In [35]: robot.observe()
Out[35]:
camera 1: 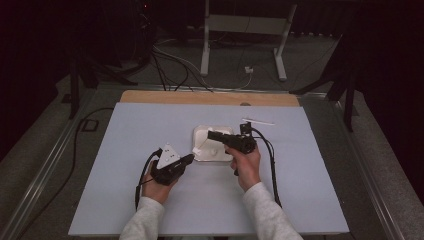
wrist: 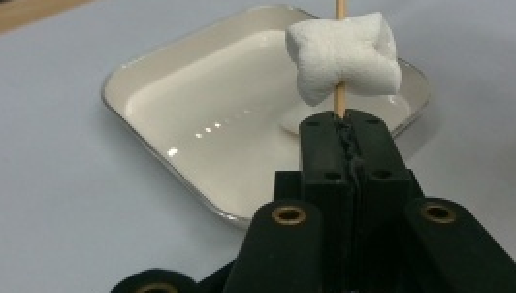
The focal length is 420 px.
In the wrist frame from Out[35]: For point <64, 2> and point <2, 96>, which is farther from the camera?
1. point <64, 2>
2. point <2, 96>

1.

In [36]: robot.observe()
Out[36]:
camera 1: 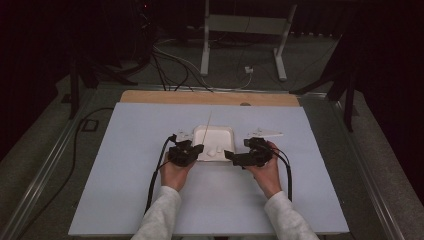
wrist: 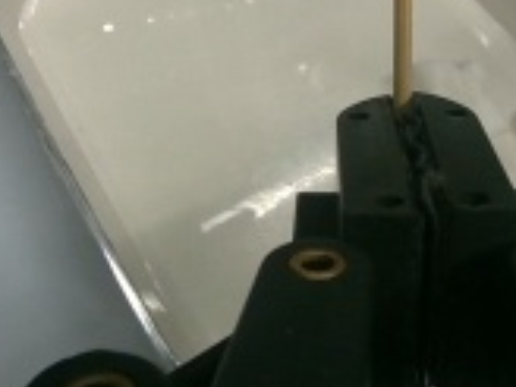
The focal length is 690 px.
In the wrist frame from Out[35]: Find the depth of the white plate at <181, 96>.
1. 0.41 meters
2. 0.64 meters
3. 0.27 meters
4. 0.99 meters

3.

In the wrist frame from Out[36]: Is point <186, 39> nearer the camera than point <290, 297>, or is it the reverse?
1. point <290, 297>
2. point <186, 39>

1.

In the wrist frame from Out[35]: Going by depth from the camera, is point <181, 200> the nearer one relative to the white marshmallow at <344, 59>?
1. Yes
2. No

2.

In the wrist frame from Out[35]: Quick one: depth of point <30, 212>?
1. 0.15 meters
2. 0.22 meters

2.

